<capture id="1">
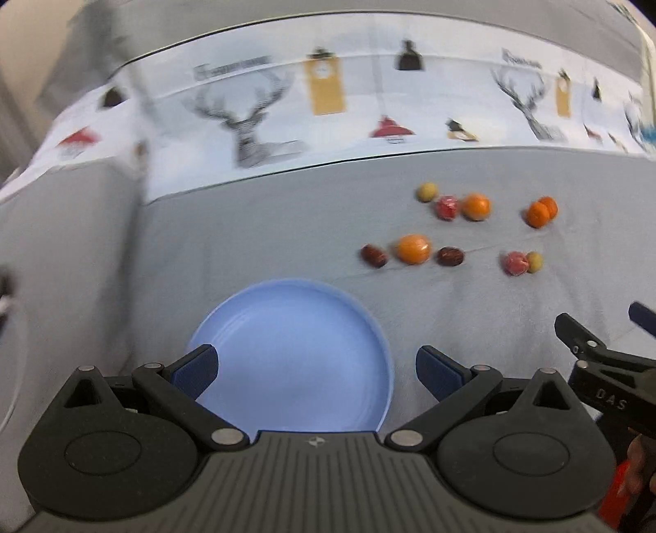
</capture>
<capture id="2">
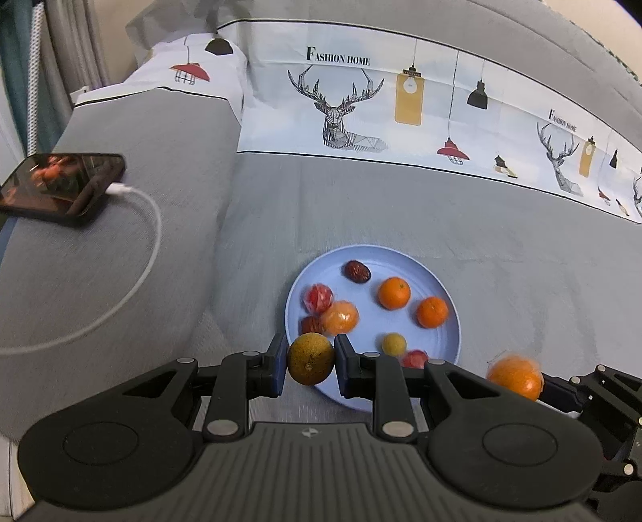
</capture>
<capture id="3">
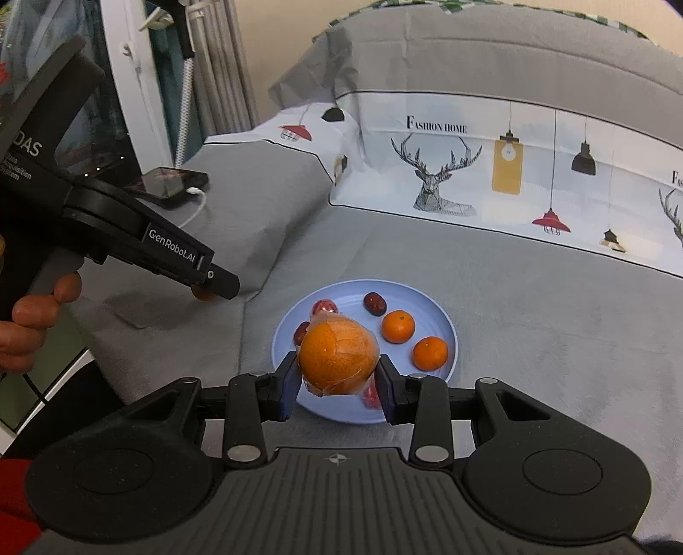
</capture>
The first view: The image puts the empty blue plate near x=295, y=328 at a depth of 12.0 inches.
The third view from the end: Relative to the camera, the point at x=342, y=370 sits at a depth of 11.0 inches.
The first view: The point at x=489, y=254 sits 13.5 inches from the camera.
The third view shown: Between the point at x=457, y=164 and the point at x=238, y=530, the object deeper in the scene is the point at x=457, y=164.
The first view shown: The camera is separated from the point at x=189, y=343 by 12.0 inches.
